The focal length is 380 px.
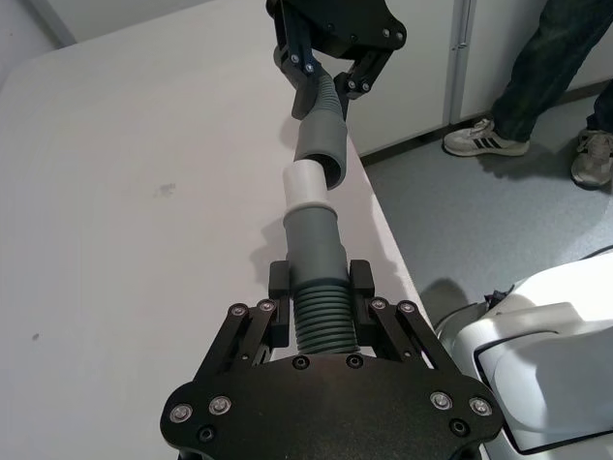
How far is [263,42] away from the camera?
1.702ft

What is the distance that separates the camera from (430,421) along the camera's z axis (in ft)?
0.34

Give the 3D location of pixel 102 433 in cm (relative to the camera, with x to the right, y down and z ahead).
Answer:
(-14.4, 14.4, 26.6)

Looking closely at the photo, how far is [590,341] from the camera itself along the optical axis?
584 millimetres

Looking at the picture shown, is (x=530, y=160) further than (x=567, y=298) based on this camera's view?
Yes

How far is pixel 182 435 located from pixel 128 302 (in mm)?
253

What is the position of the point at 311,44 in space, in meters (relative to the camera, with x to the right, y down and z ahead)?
(0.003, -0.119, 0.242)

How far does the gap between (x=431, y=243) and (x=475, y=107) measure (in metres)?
0.54

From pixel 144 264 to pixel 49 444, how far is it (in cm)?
14.6

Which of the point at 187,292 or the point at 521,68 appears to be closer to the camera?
the point at 187,292

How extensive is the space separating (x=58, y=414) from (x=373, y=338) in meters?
0.26

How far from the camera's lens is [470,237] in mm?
1094

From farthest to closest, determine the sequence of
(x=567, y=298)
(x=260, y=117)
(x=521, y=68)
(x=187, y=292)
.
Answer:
(x=521, y=68) > (x=567, y=298) > (x=260, y=117) > (x=187, y=292)

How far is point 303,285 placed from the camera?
172mm

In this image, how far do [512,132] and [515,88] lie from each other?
140 mm

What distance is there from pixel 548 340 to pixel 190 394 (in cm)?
65.1

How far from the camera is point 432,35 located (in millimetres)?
1035

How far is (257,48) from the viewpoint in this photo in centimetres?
51.2

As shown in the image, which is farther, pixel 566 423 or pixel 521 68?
pixel 521 68

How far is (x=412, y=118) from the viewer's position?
4.070 ft

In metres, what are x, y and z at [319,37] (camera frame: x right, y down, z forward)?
(0.008, -0.118, 0.233)

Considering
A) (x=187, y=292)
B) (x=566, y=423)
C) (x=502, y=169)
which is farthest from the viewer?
(x=502, y=169)

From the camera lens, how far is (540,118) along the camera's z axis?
4.292 ft
